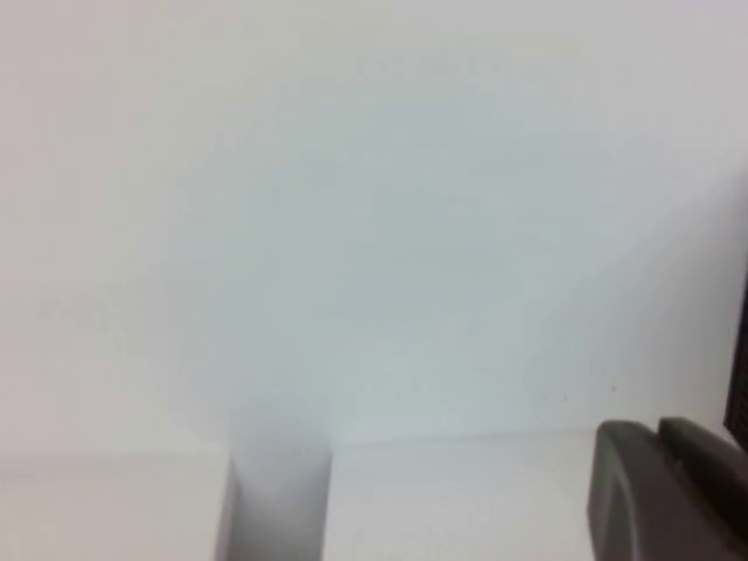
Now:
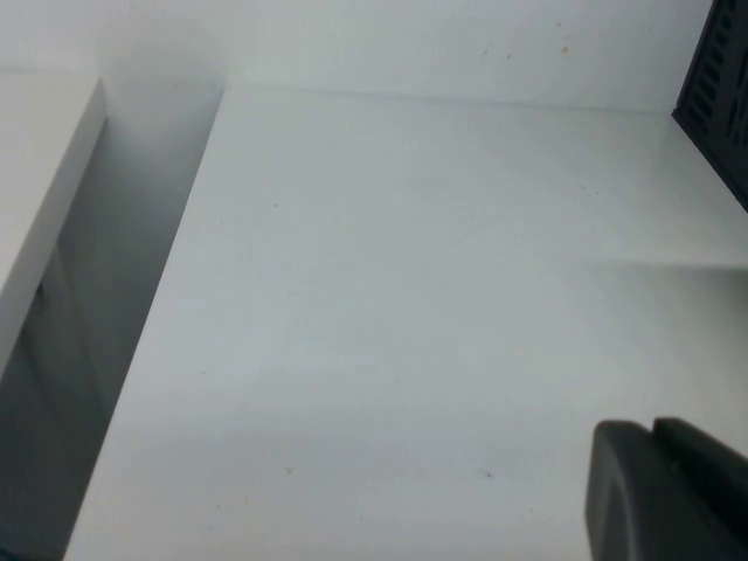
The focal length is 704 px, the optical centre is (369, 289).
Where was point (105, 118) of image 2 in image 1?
[238, 486]
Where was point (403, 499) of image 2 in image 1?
out of view
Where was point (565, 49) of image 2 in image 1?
[613, 388]
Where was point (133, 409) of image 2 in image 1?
out of view
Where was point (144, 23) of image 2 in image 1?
[266, 417]
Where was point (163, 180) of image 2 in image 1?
[288, 526]
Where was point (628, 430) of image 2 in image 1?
on the gripper
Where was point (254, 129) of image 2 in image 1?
[362, 498]
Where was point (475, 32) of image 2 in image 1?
[532, 386]
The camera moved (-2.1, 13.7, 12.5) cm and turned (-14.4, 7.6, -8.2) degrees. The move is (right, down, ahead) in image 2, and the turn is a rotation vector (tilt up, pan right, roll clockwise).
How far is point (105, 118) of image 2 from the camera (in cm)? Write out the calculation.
In image 1: (238, 486)
Lens distortion: small
With the camera's turn undone = (238, 486) rotated by (14.4, -7.6, 8.2) degrees = (130, 281)
Shift in y = 281 − 118 = 163 px
Pixels from centre = 281 − 289 = -8 px
Depth = (focal length × move down − pixels from centre × move ahead) ÷ shift = (704 × 13.7 − (-8) × 12.5) ÷ 163 = (9644.8 − (-100)) ÷ 163 = 9744.8 ÷ 163 = 59.8 cm
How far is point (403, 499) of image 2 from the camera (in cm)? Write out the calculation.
In image 1: out of view, so can't triangulate
Estimated depth ≈ 29.0 cm
